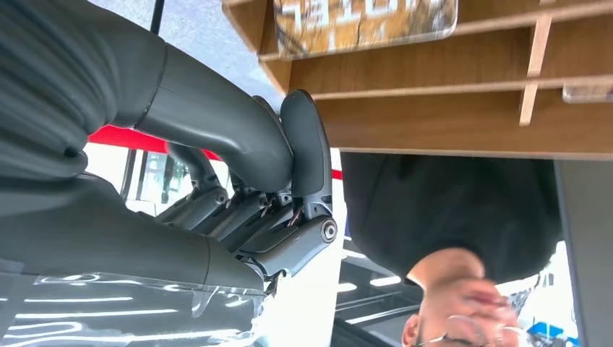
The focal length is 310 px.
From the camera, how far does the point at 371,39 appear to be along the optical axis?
0.269ft

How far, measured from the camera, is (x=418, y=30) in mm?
78

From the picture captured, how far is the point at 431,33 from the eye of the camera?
7.7 cm

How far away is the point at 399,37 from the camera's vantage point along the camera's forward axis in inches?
3.14

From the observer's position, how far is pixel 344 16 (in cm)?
8.2

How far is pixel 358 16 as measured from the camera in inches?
3.20

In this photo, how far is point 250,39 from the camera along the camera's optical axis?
0.118m

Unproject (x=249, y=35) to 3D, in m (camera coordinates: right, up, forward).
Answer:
(-0.021, 0.054, 0.117)

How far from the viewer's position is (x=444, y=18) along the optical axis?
0.075 metres

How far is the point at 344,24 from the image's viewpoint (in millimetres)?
83
